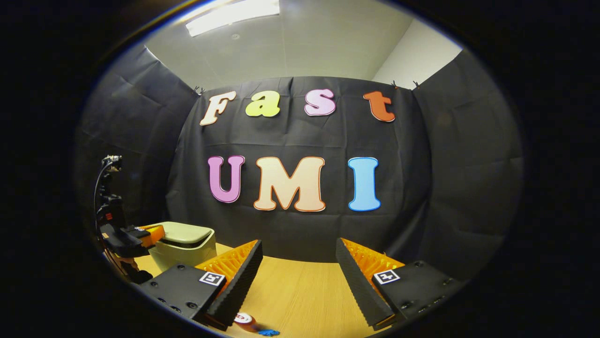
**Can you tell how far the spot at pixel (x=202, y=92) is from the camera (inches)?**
~40.9 inches

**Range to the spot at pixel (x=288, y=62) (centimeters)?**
~172.1 centimeters

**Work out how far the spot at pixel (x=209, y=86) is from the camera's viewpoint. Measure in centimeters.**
~207.1 centimeters

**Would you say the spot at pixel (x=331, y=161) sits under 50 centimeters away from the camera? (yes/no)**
no

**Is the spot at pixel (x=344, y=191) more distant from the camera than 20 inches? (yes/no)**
yes

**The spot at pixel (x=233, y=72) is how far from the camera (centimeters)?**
~183.1 centimeters

